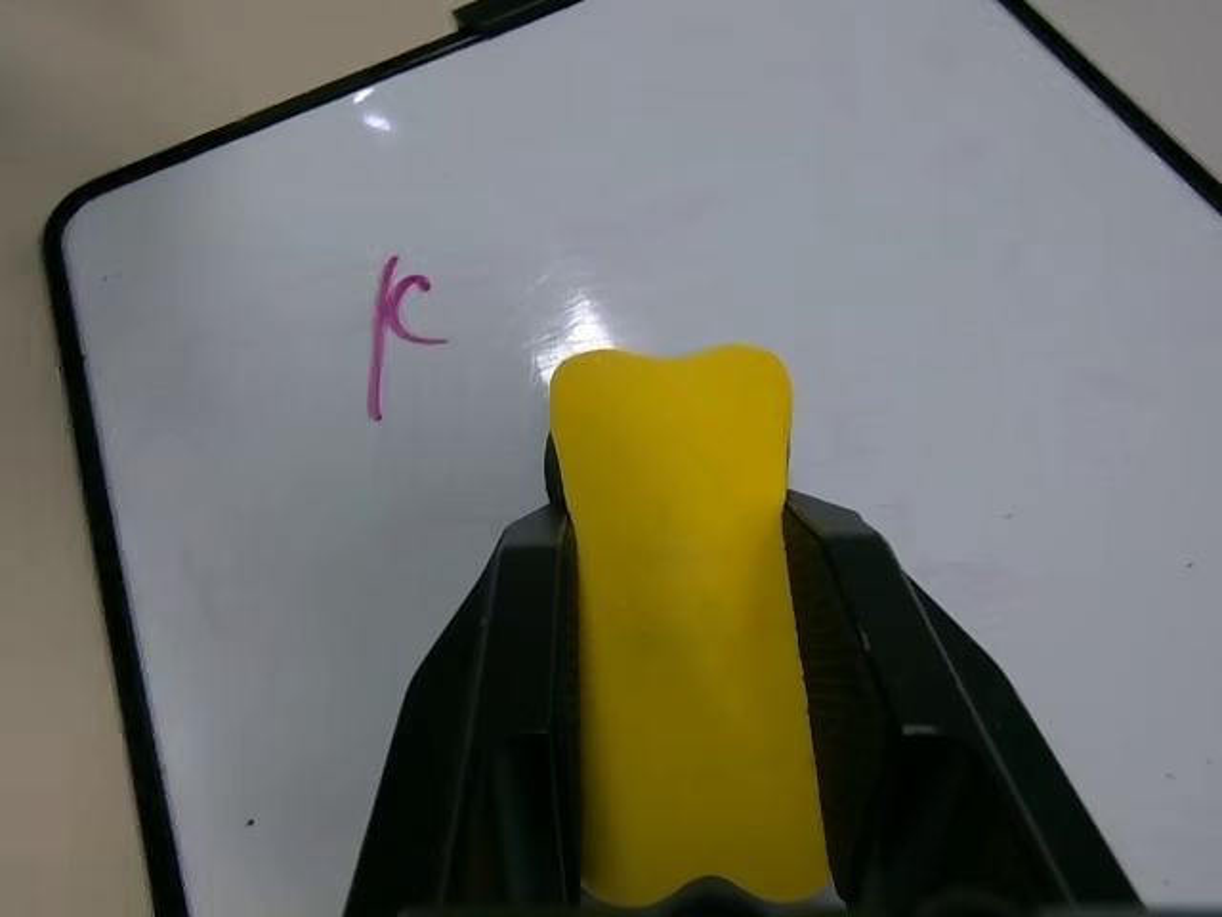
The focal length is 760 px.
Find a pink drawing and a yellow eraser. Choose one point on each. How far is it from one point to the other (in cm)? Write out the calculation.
Pink drawing: at (392, 291), depth ~ 14.2 cm
Yellow eraser: at (673, 447), depth ~ 9.6 cm
Difference across the image ~ 5.7 cm
Depth difference = 14.2 - 9.6 = 4.6 cm
Distance = sqrt(difference across the image**2 + depth difference**2) = sqrt(5.7**2 + 4.6**2) = 7.3 cm
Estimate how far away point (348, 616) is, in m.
0.120
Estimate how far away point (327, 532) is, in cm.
12.6
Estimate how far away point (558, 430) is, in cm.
9.7
